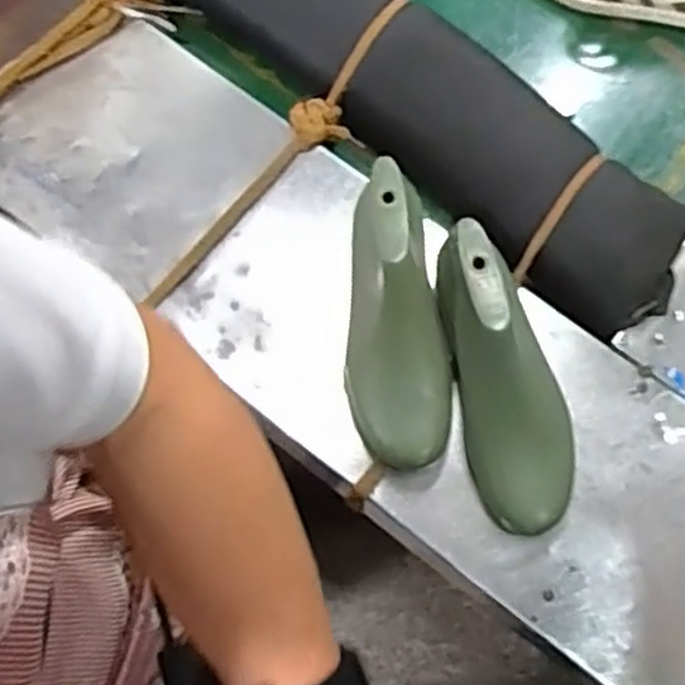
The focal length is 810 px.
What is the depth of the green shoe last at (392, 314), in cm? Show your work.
Endpoints: (392, 159), (392, 469)
Physical span ≈ 26.6 cm
Span in the image = 469 - 159 = 310 px
Distance from the camera = focal length * physical span / span in the image = 810 * 26.6 / 310 = 69.5 cm
